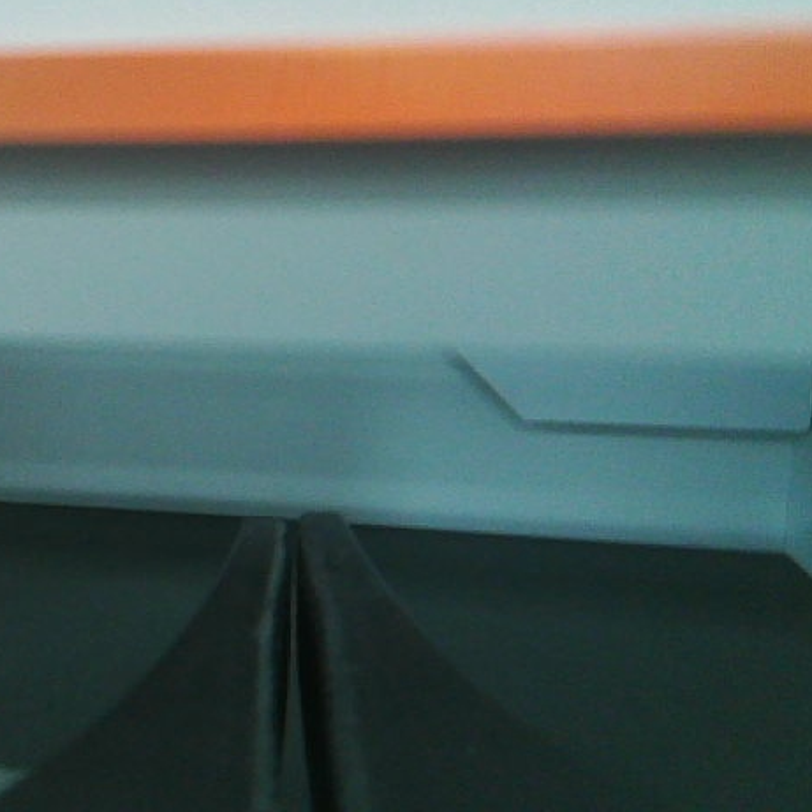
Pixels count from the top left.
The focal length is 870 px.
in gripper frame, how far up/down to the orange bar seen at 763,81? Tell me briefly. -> You'd move 5.9 cm up.
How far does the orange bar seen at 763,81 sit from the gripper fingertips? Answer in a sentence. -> From the fingertips, the distance to the orange bar seen at 763,81 comes to 17.4 cm.
